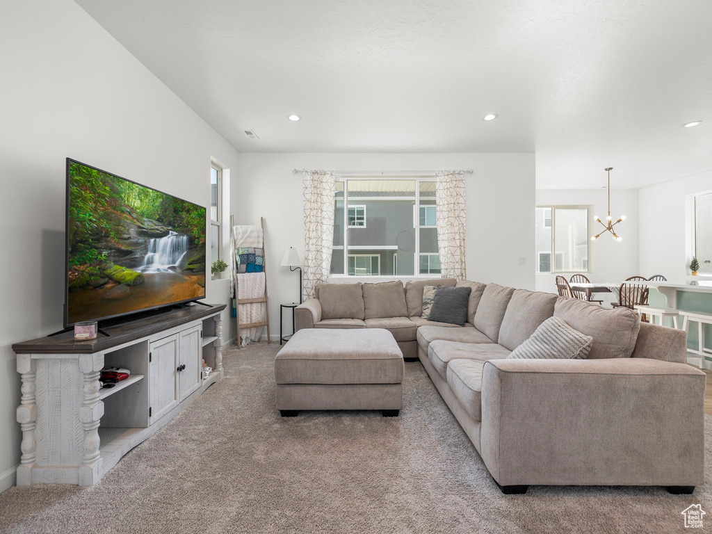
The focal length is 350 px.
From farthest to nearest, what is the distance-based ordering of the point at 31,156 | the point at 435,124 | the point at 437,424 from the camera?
the point at 435,124 → the point at 437,424 → the point at 31,156

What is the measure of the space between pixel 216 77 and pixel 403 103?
5.75ft

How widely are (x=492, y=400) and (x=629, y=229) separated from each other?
26.5ft

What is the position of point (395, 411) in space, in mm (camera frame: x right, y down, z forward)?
(287, 1037, 2494)

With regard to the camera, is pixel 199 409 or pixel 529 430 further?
pixel 199 409

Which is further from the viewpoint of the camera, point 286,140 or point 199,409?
point 286,140

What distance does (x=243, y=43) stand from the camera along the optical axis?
251 cm

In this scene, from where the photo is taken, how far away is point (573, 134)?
435 centimetres

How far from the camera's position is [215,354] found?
3287 mm

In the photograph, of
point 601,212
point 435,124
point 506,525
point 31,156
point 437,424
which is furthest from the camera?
point 601,212

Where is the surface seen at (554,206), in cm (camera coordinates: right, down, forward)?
(442, -136, 773)

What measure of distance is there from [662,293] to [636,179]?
3.62 m

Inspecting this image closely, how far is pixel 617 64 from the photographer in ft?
9.09

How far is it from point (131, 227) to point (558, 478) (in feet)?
8.92

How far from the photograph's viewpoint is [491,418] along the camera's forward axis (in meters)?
1.65

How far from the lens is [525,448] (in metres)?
1.60

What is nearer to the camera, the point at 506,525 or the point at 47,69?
the point at 506,525

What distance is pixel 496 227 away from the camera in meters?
5.15

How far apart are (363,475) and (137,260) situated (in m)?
1.89

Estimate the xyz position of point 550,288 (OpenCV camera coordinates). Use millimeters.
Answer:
(4287, 483, 7652)

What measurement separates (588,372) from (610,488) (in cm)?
60

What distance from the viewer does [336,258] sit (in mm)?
5270

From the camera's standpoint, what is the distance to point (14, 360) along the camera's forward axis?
1.74 meters
